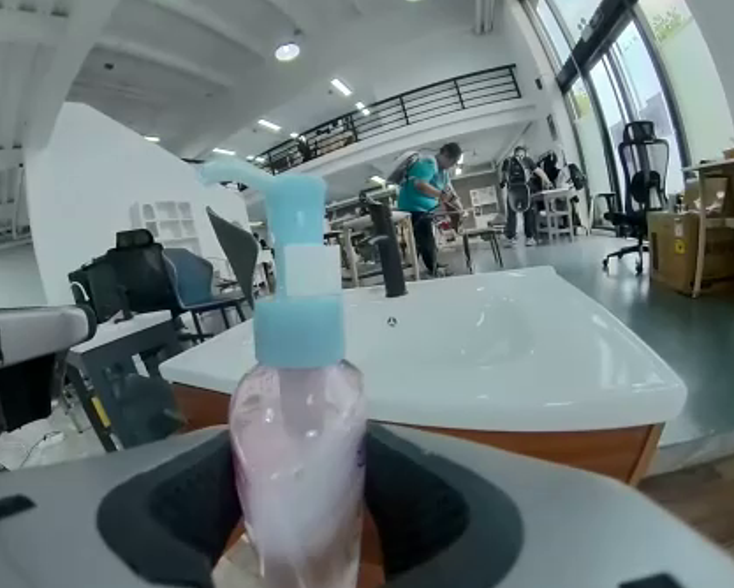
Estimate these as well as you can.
what depth is the spot at pixel <270, 328> at

approximately 6.5 cm

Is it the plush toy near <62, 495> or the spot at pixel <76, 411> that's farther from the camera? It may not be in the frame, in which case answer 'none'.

none

